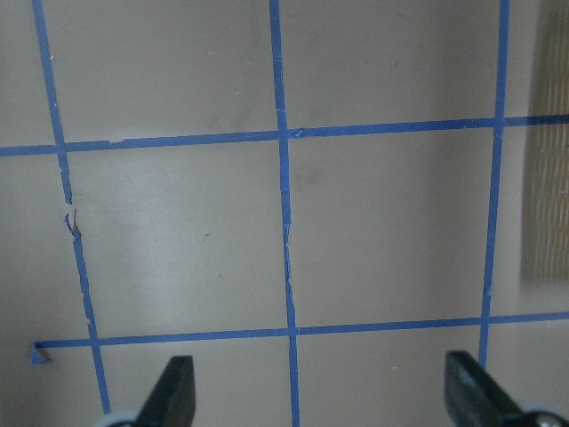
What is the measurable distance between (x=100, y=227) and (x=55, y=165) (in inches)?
3.22

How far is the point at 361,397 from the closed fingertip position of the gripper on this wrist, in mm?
416

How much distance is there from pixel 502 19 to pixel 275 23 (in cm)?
23.3

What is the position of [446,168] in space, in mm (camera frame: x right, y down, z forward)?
(178, -51, 457)

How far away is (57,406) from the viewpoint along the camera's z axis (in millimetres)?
520

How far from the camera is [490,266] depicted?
486mm

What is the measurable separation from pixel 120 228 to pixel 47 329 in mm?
160

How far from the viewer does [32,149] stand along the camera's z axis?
0.444 m

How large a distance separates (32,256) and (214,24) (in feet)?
1.081

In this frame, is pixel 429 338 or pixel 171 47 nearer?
pixel 171 47

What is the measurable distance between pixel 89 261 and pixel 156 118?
18.3cm

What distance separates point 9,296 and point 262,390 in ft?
1.063

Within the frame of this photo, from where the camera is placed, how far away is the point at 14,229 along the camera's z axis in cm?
46.5

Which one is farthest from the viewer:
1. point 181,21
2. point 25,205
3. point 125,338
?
point 125,338

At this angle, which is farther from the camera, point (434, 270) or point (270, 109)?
point (434, 270)

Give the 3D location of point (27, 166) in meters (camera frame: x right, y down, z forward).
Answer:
(-0.282, -0.053, 0.448)

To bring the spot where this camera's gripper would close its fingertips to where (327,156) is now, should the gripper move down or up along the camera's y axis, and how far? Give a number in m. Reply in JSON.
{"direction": "up", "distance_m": 0.122}

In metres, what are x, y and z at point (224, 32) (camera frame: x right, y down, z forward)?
(-0.062, -0.185, 0.418)

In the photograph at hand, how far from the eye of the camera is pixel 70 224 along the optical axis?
46.3cm

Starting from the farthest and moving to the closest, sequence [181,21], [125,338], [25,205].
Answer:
1. [125,338]
2. [25,205]
3. [181,21]

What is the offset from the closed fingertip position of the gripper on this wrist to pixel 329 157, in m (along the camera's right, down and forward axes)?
(0.035, -0.121, 0.291)

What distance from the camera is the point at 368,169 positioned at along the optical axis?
45.6 cm

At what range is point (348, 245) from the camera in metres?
0.477

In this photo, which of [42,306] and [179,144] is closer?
[179,144]

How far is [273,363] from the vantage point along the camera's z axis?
513 millimetres

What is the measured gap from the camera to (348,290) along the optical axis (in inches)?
19.33

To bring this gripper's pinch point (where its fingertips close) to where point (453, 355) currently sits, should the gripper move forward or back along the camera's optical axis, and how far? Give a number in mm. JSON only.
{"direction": "back", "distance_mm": 20}
